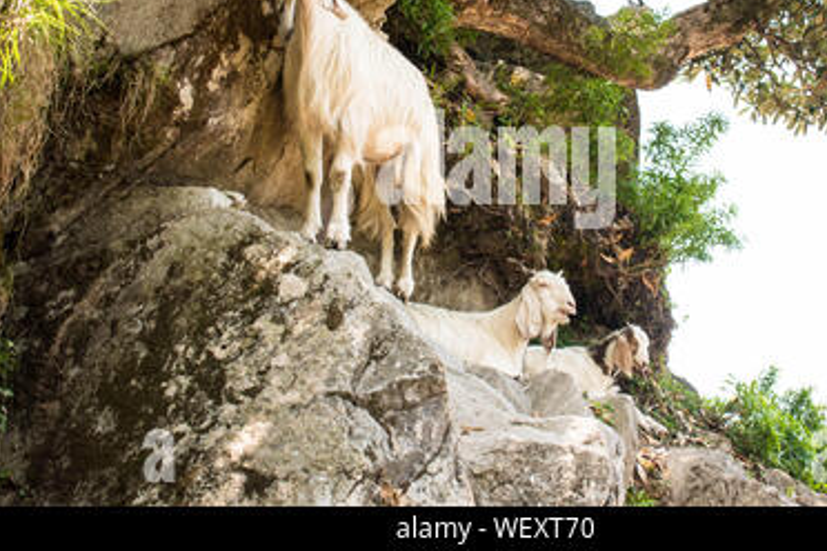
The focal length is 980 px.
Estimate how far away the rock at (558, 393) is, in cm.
562.3
